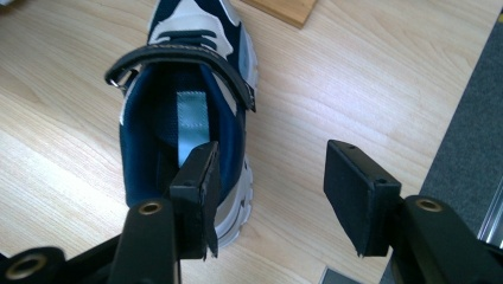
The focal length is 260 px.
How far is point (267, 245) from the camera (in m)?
0.21
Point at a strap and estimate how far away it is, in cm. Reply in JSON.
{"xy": [154, 53], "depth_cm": 14.0}
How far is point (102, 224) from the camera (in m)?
0.22
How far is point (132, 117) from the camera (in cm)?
14.5
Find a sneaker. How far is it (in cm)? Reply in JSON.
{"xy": [189, 91], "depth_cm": 18.1}
